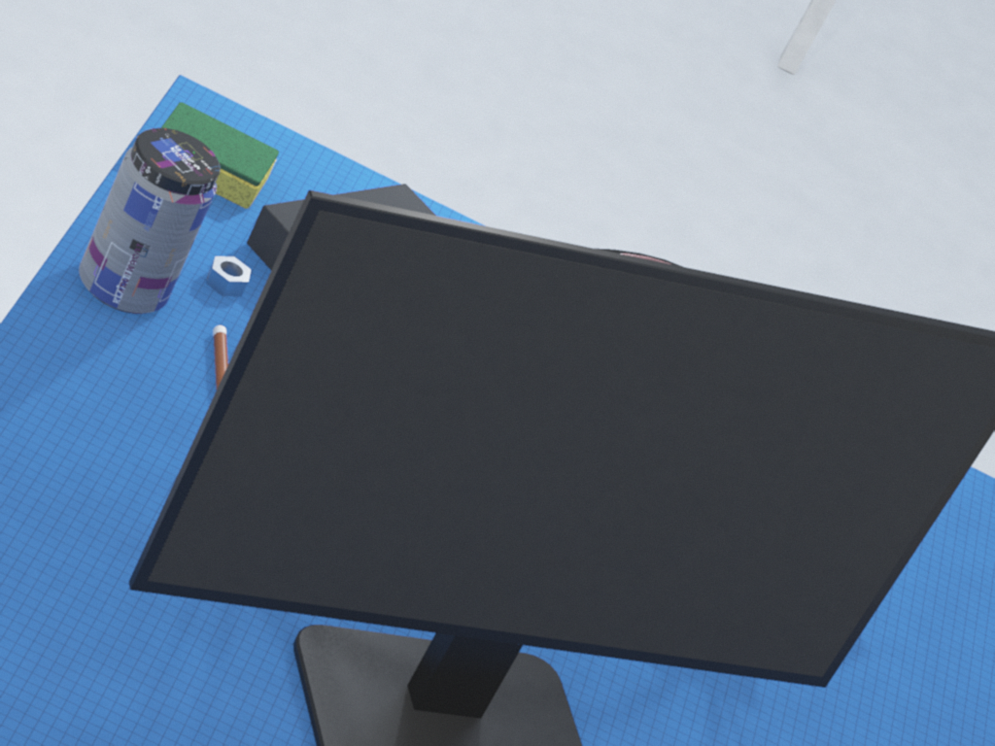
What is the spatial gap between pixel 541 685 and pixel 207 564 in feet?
1.147

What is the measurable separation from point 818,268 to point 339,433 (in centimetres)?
269.2

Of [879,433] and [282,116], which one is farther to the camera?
[282,116]

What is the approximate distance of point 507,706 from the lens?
2220mm

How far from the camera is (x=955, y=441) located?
2101 mm

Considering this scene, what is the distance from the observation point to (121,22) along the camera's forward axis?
430.5cm

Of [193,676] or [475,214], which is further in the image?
[475,214]

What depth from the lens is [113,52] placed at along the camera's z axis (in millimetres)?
4233

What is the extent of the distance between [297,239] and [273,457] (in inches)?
7.20

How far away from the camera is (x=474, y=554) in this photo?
6.779 feet

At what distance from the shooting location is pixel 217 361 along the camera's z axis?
240.8 centimetres

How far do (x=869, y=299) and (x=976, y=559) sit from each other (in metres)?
1.940

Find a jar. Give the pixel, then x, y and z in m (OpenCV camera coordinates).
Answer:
[150, 220], at (-0.276, -0.121, 2.362)

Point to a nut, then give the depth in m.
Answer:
(228,276), 2.491 m

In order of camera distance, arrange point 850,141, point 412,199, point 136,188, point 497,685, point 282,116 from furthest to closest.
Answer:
1. point 850,141
2. point 282,116
3. point 412,199
4. point 136,188
5. point 497,685

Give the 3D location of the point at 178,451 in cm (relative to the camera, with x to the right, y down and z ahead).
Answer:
(-24.8, 6.1, 231.1)

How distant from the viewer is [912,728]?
2.421 m

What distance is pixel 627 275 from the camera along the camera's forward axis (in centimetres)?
192.8

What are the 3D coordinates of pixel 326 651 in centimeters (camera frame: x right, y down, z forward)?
(-12.5, 20.5, 218.5)
